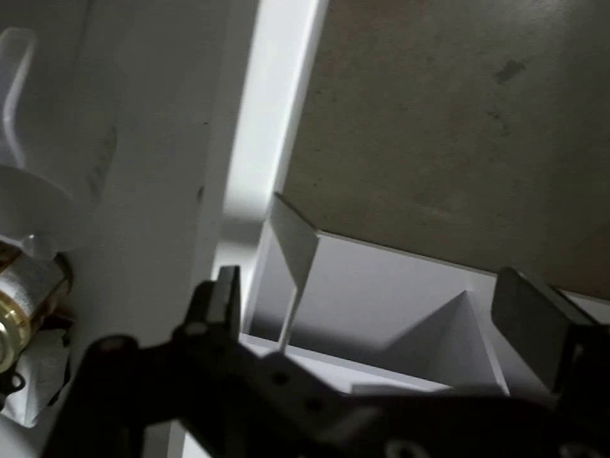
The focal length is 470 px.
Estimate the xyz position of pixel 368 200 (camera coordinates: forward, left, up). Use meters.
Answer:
(1.202, -0.160, 0.072)

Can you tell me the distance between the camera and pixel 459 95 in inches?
41.74

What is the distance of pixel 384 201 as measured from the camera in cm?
119.8

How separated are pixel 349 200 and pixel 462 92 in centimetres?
36.1

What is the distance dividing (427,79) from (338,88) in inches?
7.74

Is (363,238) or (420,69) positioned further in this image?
(363,238)

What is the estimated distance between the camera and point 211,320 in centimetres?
11.9

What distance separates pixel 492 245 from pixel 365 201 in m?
0.350

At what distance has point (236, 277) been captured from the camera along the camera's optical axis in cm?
14.2

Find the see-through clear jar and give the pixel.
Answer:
(14, 204)

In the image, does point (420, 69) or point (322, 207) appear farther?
point (322, 207)

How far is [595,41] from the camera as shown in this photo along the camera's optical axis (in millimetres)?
987

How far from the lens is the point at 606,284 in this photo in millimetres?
1249

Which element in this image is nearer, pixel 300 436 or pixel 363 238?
pixel 300 436

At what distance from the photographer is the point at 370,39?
1.018m

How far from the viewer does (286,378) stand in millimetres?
92

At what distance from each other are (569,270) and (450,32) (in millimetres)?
683

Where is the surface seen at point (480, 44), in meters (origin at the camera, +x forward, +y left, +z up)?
(1.006, -0.366, 0.388)
